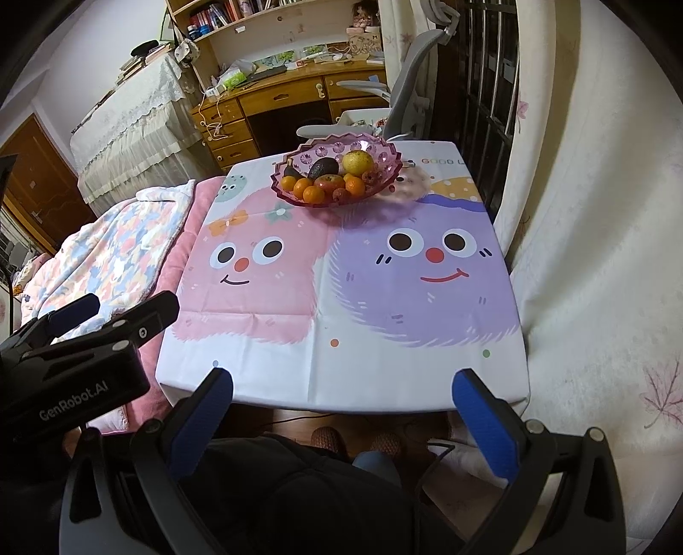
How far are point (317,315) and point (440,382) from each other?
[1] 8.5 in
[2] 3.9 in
[1] 8.5 in
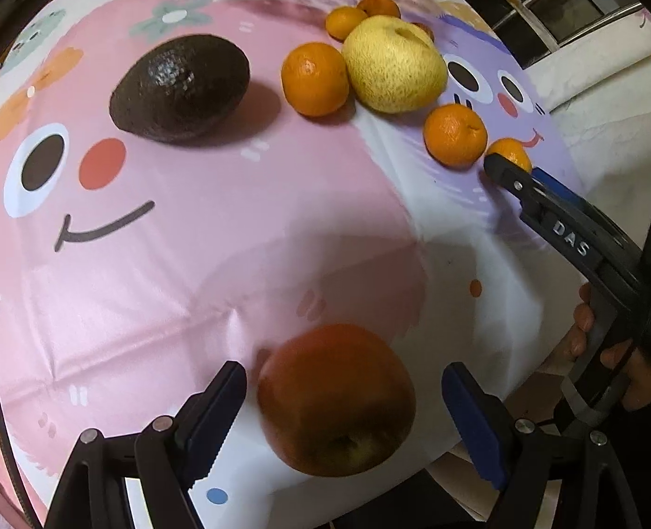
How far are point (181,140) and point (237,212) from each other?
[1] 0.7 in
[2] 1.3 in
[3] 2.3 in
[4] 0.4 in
[3] 2.3 in
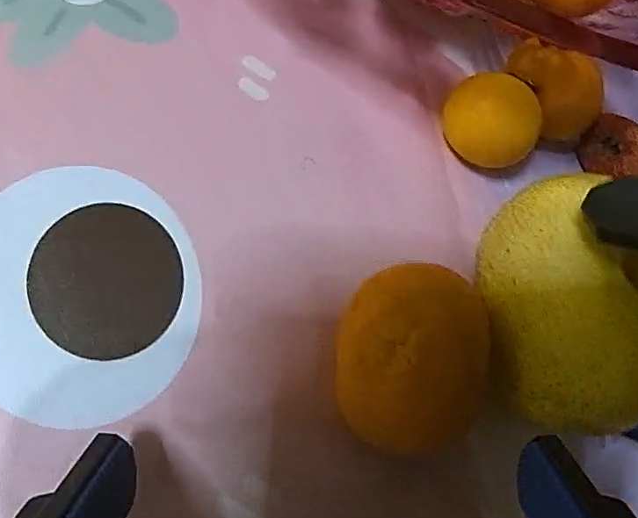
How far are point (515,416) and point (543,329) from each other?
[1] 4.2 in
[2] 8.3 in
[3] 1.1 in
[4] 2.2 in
[4] 2.2 in
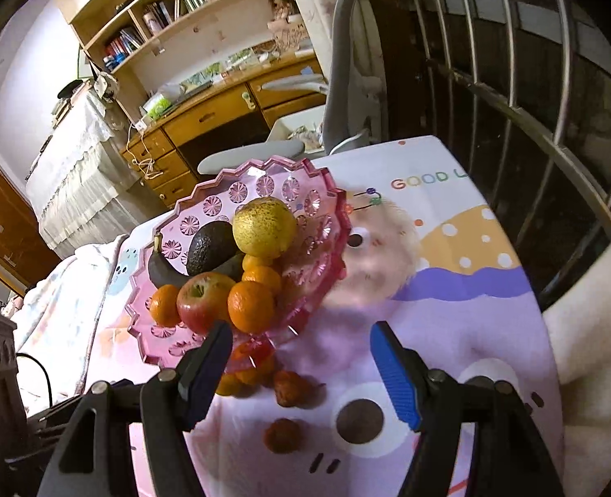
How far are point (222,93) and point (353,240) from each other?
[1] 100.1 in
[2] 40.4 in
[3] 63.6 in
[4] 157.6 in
[2] 40.4 in
